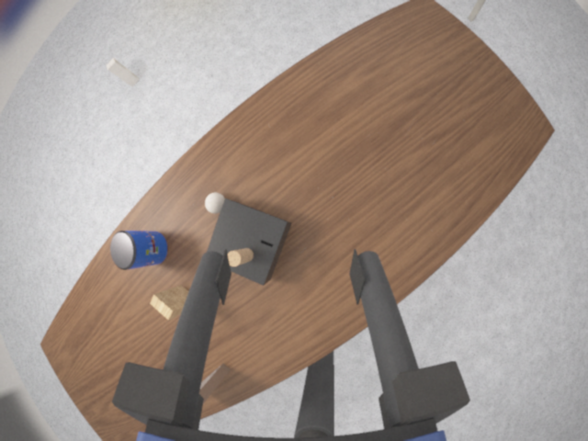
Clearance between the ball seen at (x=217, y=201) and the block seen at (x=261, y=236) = 1.1 cm
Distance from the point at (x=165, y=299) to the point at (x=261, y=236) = 21.4 cm
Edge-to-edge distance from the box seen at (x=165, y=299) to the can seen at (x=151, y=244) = 6.5 cm
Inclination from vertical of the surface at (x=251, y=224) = 90°
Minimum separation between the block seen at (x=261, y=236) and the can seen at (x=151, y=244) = 11.8 cm
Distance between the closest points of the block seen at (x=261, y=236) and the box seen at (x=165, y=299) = 10.2 cm
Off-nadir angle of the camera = 8°
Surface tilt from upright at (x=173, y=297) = 0°
